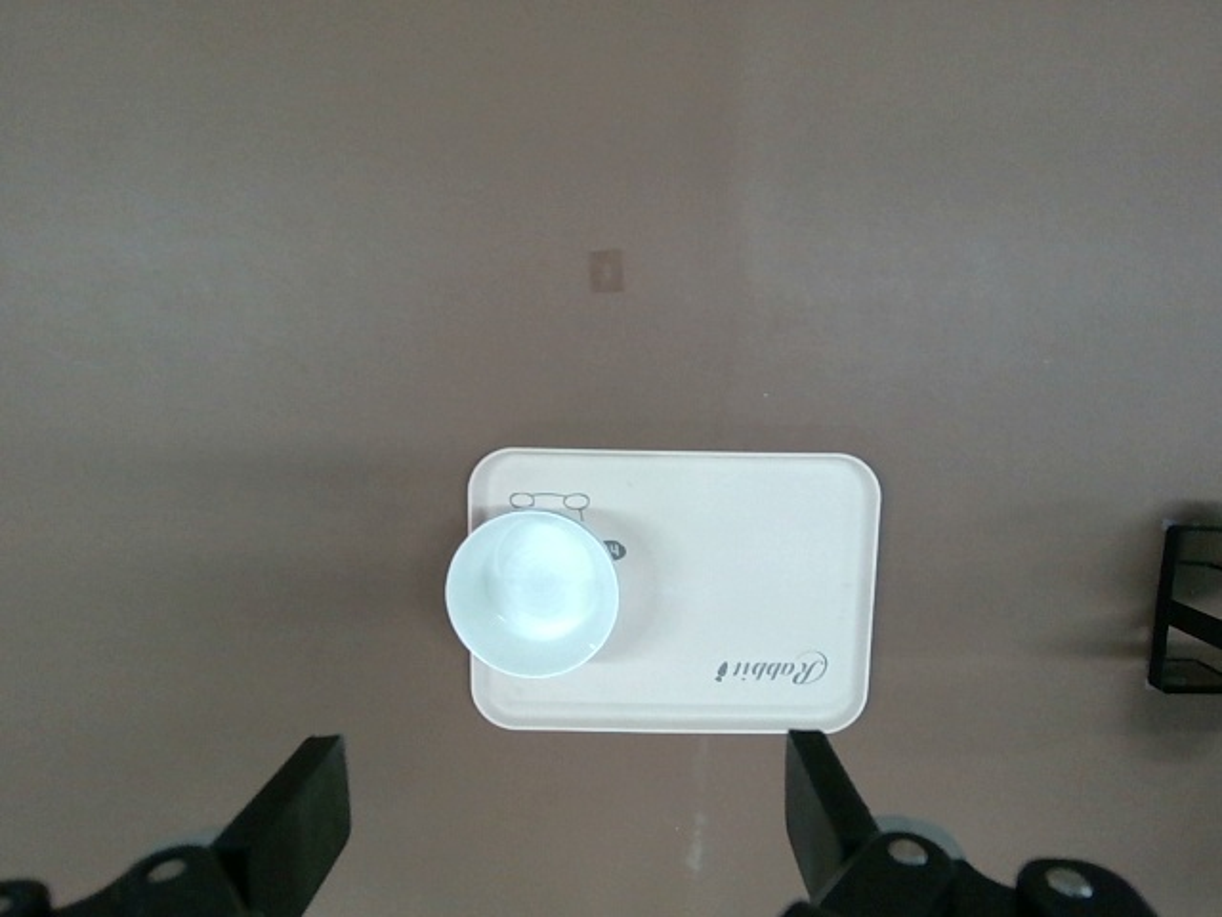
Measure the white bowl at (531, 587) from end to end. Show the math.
Physical span ≈ 11.9 cm
Endpoints: (445, 594), (617, 594)
Span in the image = 617 - 445 = 172 px
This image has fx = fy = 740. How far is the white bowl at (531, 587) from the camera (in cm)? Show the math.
Depth = focal length × physical span / span in the image = 740 × 11.9 / 172 = 51.2 cm
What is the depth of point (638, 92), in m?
0.519
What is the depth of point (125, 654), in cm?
57.7
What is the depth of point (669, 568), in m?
0.565
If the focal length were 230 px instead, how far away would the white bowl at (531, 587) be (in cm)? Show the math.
Depth = focal length × physical span / span in the image = 230 × 11.9 / 172 = 15.9 cm
